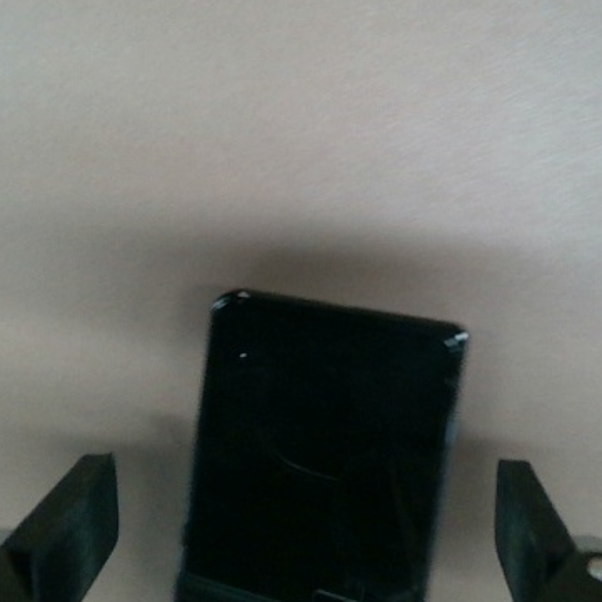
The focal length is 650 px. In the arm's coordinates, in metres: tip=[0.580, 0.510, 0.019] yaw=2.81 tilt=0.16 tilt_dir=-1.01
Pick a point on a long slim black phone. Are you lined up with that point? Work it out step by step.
Long slim black phone: pixel (319, 469)
Going straight down, the gripper lands at: (321, 451)
Offset right in the image ≈ -0.002 m
Offset up in the image ≈ -0.005 m
Image right, in the arm's axes = (cos(yaw), sin(yaw)) = (cos(2.81), sin(2.81)) = (-0.946, 0.326)
Image up, in the arm's axes = (-sin(yaw), cos(yaw)) = (-0.326, -0.946)
Move = offset right × image right + offset up × image up = -0.002 × (-0.946, 0.326) + (-0.005) × (-0.326, -0.946) = (0.004, 0.004) m
Goal = tip + move = (0.580, 0.510) + (0.004, 0.004) = (0.584, 0.514) m
Distance to move = √(0.004² + 0.004²) = 0.006 m
Lined up (within 0.02 m)? 0.006 < 0.02, so yes
